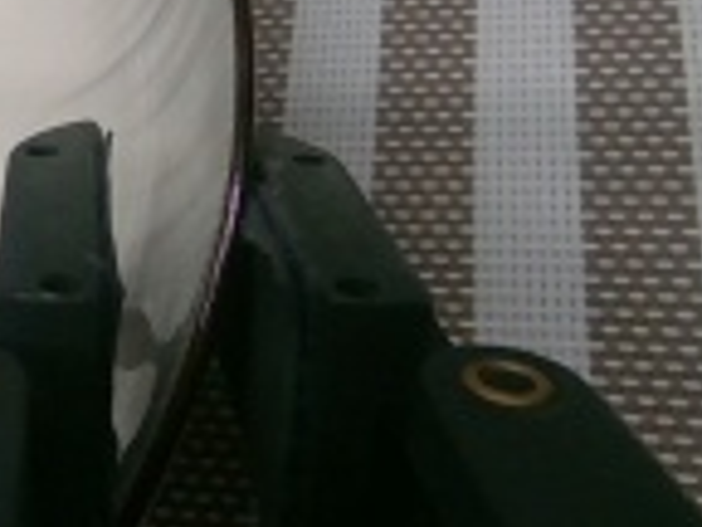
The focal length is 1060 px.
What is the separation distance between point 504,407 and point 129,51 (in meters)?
0.07

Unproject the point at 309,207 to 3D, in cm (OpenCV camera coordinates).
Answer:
(-0.4, -0.5, 8.9)

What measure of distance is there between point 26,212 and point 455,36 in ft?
0.23

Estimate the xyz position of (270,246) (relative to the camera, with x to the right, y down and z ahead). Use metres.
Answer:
(-0.007, -0.001, 0.085)

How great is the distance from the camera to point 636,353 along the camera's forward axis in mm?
120

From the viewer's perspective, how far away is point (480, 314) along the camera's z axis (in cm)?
12.2

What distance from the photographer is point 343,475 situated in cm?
7.9

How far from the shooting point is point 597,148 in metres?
0.13

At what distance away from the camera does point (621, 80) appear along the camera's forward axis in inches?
5.23

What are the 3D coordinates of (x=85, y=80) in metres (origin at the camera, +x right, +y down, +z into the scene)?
(-0.031, -0.022, 0.122)

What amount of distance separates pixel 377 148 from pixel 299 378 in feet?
0.20

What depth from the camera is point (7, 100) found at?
0.420 feet

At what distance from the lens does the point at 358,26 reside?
14.0 cm

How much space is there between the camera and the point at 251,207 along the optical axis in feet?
0.30

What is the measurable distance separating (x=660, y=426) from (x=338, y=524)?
47 mm

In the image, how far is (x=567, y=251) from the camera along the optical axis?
0.12 meters

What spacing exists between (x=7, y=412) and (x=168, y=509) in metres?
0.06

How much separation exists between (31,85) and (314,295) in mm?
67
